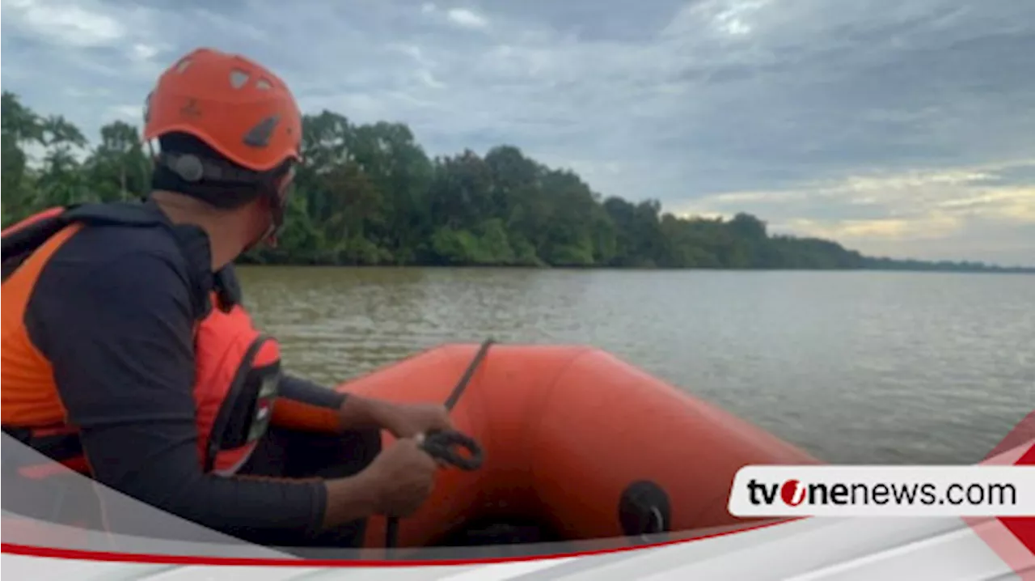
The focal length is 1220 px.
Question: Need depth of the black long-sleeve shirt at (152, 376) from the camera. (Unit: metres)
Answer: Approximately 1.91 meters.

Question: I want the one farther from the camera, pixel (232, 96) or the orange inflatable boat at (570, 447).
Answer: The orange inflatable boat at (570, 447) is further away.

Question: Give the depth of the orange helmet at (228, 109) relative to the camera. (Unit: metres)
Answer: Its depth is about 2.03 meters.

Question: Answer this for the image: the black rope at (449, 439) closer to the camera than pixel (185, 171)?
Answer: no

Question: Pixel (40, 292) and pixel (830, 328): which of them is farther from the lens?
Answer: Pixel (830, 328) is the more distant one.

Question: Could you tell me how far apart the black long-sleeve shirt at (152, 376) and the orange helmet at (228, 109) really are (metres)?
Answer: They're about 0.46 meters apart.

